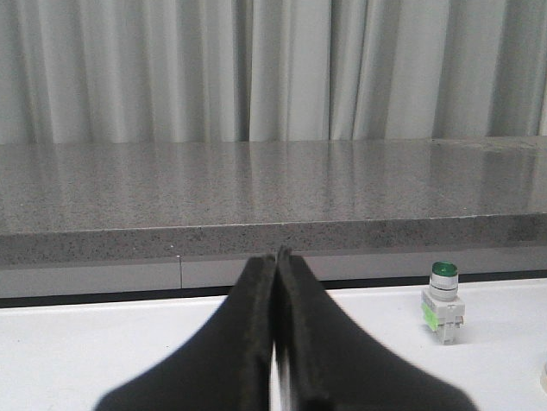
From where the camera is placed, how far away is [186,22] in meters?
1.051

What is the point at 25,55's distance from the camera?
3.458 feet

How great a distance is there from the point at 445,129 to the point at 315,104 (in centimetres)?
40.7

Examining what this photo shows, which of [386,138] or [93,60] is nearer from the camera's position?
[93,60]

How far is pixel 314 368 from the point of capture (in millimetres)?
67

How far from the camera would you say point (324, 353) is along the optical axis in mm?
72

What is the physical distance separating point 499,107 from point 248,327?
133.5cm

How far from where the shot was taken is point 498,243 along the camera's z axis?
560 millimetres

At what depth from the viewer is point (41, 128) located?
111.7 cm

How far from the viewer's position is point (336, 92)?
3.740ft

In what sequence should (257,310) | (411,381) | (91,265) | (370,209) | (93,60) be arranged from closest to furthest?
(411,381) < (257,310) < (91,265) < (370,209) < (93,60)

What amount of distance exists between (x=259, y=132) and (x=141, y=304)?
0.704 meters

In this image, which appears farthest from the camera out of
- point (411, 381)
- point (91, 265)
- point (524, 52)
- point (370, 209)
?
point (524, 52)

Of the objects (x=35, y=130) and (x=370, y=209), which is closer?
(x=370, y=209)

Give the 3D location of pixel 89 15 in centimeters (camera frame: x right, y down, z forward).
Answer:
(-45.3, -46.9, 103.1)

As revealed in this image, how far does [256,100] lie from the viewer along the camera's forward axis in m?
1.112

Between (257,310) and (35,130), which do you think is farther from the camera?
(35,130)

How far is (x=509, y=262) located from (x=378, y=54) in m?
0.718

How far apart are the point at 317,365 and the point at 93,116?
119.2 centimetres

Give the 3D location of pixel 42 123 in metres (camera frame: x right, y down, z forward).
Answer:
(-0.605, -0.214, 1.110)

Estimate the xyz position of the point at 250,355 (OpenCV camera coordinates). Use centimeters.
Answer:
(-0.4, 2.5, 7.3)

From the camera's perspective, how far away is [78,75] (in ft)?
3.554

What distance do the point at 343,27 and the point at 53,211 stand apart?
0.841m
